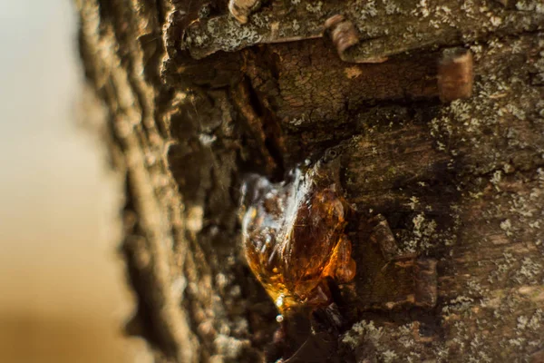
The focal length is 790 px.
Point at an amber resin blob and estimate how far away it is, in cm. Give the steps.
Position in the image: (296, 235)
Edge pixels: (293, 170), (300, 304)
Size in pixels = sqrt((300 - 293)**2 + (304 - 170)**2) = 134 px
Real size ~ 3.0 cm
Distance = focal length * real size / size in pixels = 790 * 3.0 / 134 = 17.7 cm
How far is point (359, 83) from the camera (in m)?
0.172
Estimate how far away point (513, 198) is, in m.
0.170
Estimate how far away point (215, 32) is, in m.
0.172
